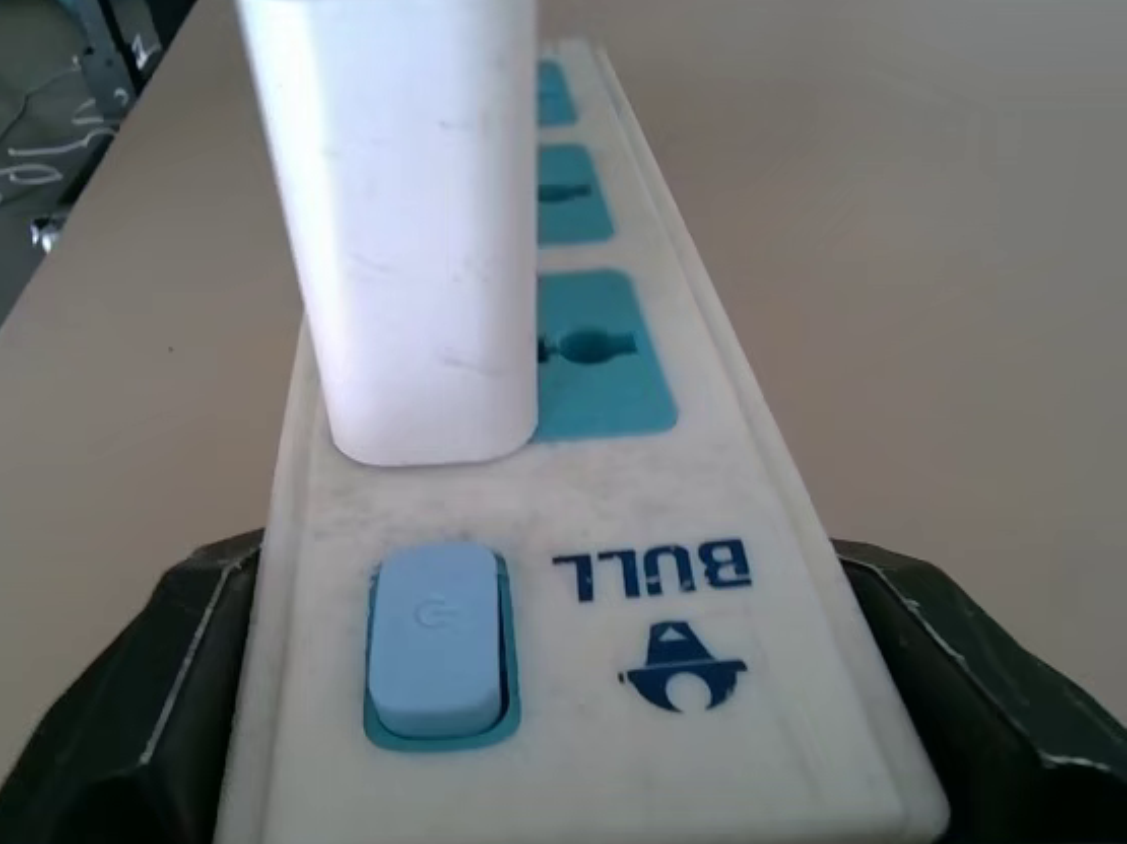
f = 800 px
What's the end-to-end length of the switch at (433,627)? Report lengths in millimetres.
17mm
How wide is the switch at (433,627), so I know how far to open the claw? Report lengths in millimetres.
11mm
